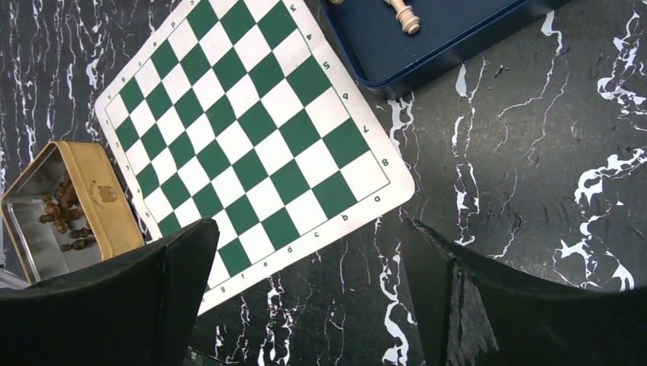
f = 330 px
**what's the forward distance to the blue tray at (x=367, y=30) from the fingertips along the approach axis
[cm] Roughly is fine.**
22 cm from the fingertips.

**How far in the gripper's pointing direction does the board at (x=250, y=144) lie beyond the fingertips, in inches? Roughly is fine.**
7 in in the pointing direction.

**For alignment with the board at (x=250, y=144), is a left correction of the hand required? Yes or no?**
yes

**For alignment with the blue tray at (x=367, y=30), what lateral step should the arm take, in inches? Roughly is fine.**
My estimate is 2 in right.

